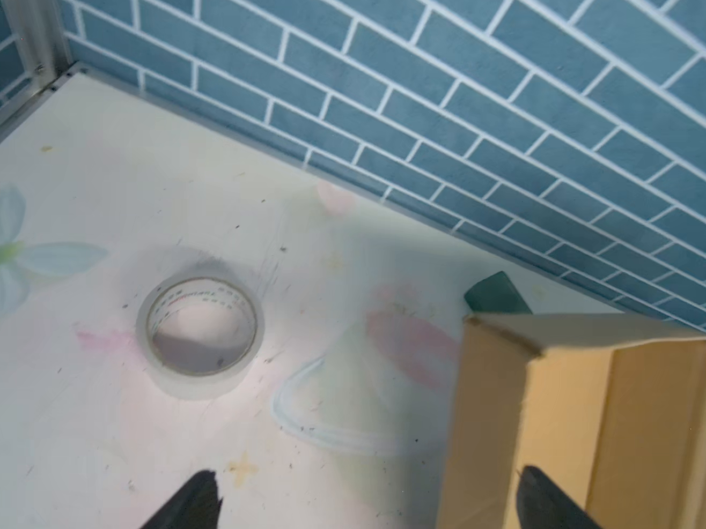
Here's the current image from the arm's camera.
Operator: Estimate how far from the lens pixel (243,409) is. [cm] Digits only.
Robot: 31.3
Operator: Compare the depth of pixel (316,513) and pixel (571,43); which is closer to the camera?
Robot: pixel (316,513)
Operator: So how far is pixel (243,409) from pixel (203,136) in cm? Digits only.
Robot: 30.9
